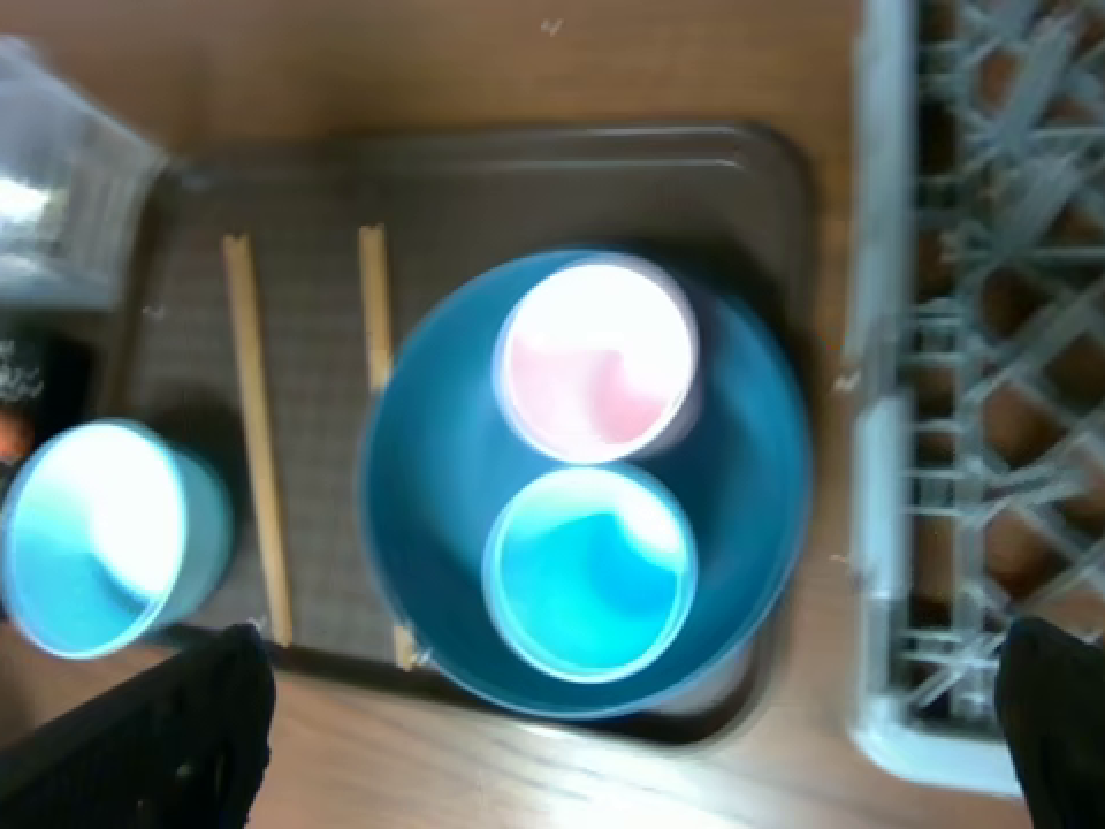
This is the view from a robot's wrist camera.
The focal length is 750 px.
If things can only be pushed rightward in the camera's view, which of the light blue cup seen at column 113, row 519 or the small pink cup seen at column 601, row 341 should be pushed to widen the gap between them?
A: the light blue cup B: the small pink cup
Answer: B
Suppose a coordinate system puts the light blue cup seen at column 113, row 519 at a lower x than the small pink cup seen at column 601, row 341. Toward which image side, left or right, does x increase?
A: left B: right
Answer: B
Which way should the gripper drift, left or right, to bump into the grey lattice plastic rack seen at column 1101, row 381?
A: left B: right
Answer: B
